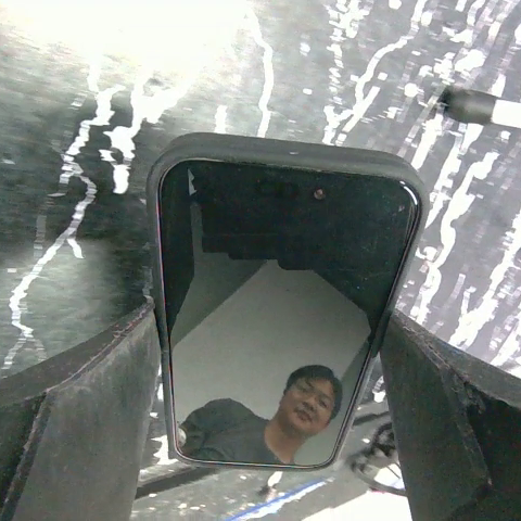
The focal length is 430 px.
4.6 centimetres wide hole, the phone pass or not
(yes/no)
No
